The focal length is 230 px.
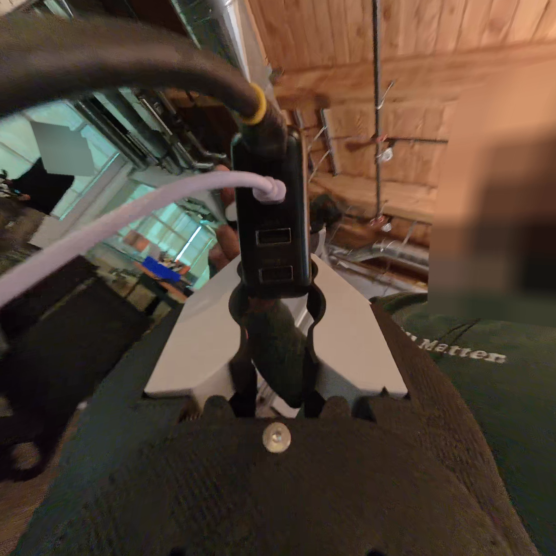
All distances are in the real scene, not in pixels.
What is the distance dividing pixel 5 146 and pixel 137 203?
640.2 centimetres

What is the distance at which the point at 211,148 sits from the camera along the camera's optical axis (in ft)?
12.59

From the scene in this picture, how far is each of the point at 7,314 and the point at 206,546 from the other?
1.62 metres

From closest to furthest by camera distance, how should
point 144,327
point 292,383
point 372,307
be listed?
point 372,307
point 292,383
point 144,327

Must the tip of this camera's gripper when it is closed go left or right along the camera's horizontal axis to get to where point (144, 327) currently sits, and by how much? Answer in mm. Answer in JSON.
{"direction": "left", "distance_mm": 545}

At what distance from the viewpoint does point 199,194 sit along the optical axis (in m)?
4.02

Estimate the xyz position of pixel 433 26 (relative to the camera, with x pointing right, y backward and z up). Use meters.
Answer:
(1.034, -1.550, 1.671)

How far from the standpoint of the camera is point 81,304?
1058 mm

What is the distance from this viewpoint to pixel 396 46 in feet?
5.70

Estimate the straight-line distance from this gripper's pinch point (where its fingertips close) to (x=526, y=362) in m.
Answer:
0.19

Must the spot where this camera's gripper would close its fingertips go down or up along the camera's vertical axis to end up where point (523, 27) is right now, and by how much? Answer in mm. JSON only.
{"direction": "up", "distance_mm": 1448}

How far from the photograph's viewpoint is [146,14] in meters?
2.51

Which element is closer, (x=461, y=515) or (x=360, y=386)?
(x=461, y=515)

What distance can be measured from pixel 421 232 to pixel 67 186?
175.71 inches

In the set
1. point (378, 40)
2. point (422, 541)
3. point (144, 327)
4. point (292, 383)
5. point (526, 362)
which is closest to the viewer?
point (422, 541)

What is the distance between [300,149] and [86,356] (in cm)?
115.8

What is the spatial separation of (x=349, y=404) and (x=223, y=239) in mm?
194

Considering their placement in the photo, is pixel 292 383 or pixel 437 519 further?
pixel 292 383

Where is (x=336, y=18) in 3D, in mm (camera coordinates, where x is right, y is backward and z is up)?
(445, -1789, 1991)

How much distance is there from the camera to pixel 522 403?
159mm

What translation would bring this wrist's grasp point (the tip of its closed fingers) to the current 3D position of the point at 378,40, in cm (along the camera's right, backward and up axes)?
(56.3, -115.0, 130.9)

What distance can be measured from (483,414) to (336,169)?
11.038 feet

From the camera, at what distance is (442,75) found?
1546 mm

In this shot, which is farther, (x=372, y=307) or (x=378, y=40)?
(x=378, y=40)

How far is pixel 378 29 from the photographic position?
1259 mm

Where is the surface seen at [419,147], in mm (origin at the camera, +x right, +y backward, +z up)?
(1392, -2300, 1286)

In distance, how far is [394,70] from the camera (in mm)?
1746
